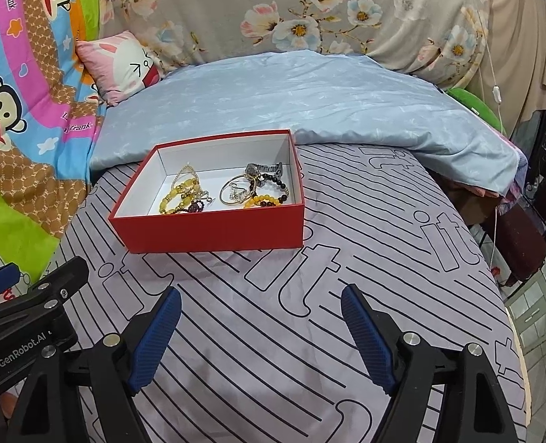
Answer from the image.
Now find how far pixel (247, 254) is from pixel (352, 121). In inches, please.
14.3 in
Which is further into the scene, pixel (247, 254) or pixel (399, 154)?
Pixel (399, 154)
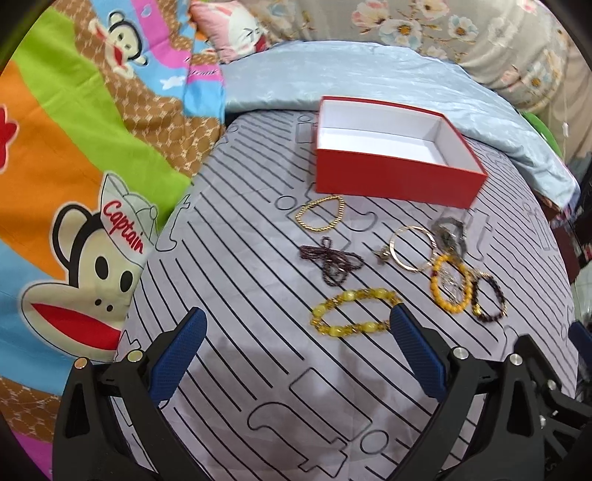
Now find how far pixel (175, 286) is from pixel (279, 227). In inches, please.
5.3 in
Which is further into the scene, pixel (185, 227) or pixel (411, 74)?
Pixel (411, 74)
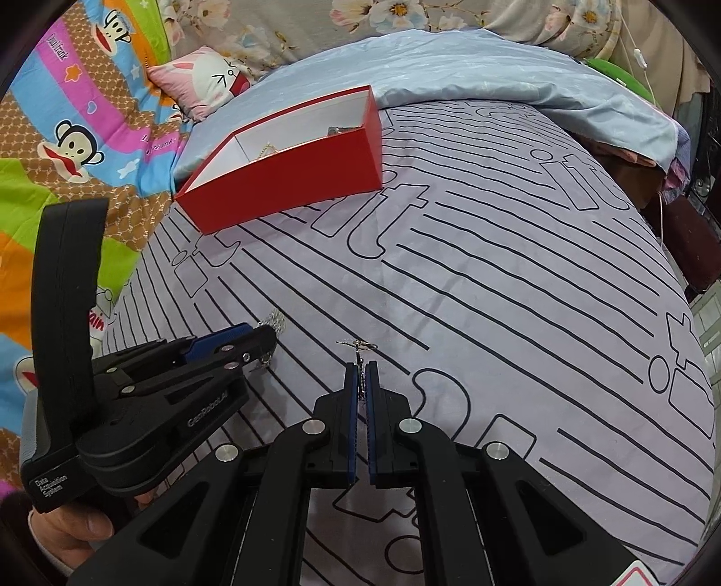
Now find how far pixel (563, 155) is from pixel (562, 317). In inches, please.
8.3 in
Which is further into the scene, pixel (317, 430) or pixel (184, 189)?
Pixel (184, 189)
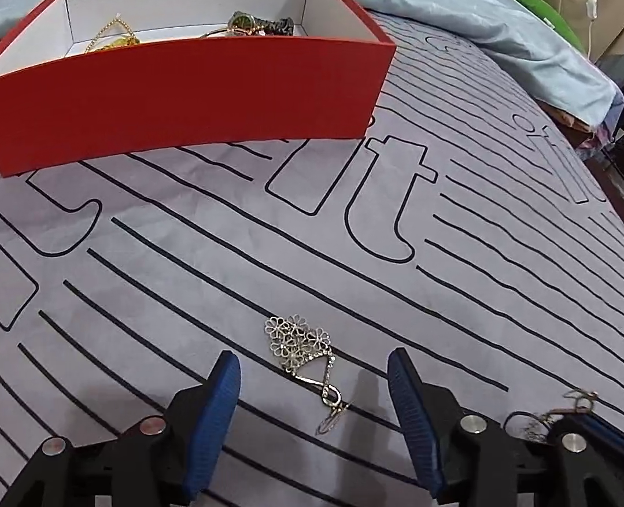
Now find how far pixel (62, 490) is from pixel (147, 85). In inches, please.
6.3 in
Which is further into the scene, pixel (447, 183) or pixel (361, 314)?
Pixel (447, 183)
